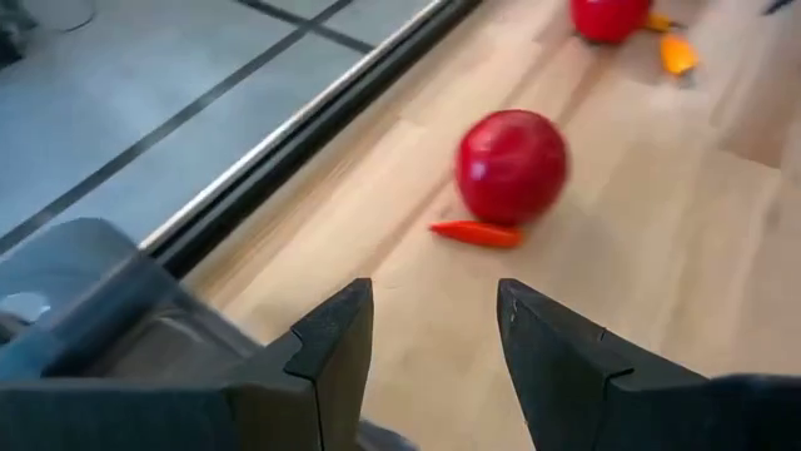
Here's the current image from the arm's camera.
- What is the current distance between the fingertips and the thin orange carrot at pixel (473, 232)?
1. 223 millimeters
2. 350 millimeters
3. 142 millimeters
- 3.
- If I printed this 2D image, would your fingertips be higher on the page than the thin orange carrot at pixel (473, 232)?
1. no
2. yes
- 1.
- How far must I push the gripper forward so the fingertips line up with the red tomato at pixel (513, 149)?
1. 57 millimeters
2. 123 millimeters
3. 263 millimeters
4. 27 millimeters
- 2.
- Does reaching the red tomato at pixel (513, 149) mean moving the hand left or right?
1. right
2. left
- 1.
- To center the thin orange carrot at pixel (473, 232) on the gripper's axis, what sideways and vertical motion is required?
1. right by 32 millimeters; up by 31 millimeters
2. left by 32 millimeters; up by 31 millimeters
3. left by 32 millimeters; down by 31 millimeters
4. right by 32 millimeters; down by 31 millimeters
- 4.
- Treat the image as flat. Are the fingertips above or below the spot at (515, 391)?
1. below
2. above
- 2.
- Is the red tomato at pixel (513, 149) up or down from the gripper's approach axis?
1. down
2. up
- 2.
